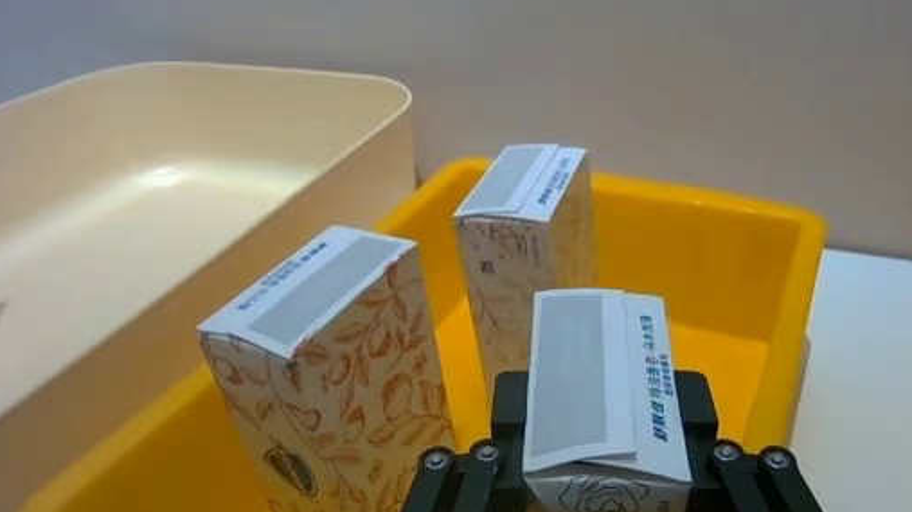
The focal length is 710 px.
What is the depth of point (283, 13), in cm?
45.3
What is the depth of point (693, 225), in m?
0.32
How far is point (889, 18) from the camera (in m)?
0.34
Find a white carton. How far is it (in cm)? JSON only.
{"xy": [605, 455], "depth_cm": 14.8}
